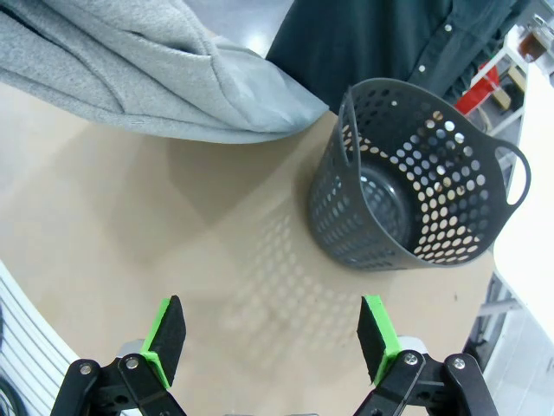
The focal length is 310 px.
In this photo, of the spot at pixel (512, 384) and the spot at pixel (224, 216), the one closer to the camera is the spot at pixel (224, 216).
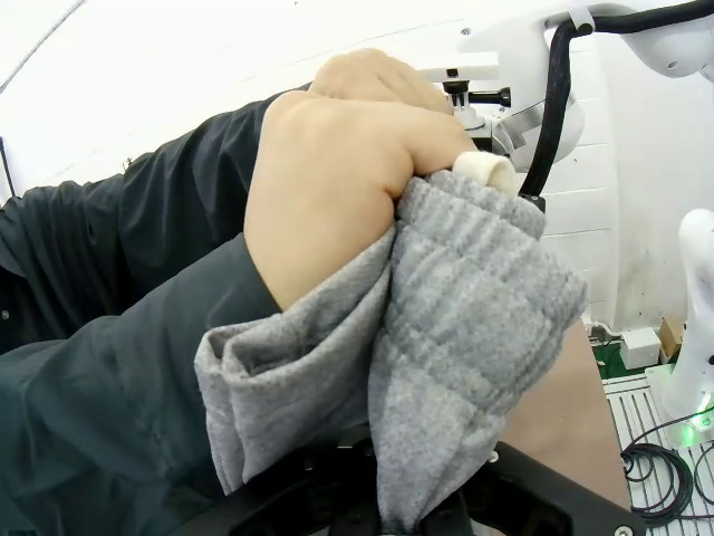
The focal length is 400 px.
In this photo, of the spot at pixel (145, 111) and the spot at pixel (201, 29), the one closer to the camera is the spot at pixel (201, 29).
